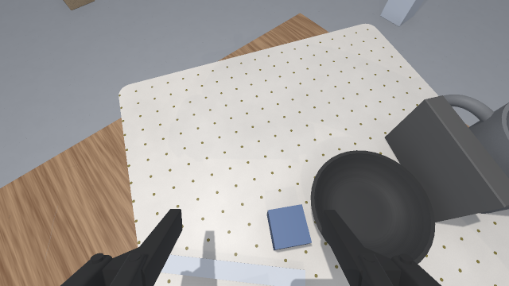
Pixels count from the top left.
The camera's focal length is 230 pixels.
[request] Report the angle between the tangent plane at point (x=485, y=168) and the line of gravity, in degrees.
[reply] 90 deg
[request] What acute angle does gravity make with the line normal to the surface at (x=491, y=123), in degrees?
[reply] 89 deg
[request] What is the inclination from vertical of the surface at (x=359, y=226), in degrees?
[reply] 90 deg
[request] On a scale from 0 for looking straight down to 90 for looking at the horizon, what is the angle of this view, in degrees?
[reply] 27 deg
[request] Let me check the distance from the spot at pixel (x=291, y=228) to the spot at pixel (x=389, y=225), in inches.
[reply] 3 in
